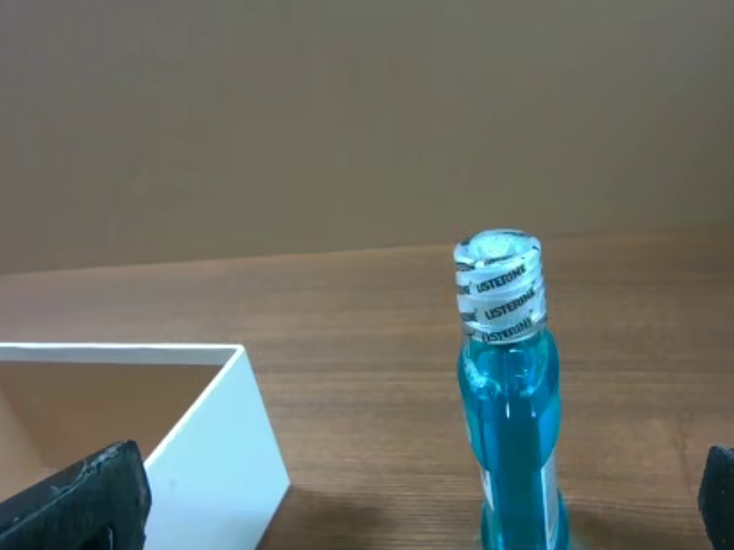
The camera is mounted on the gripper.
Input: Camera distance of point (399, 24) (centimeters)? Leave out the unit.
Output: 52.7
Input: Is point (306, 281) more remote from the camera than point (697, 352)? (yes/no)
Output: yes
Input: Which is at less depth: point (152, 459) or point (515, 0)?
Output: point (152, 459)
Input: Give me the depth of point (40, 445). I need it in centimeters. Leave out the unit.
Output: 41.0
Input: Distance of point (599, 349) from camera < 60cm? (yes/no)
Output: yes
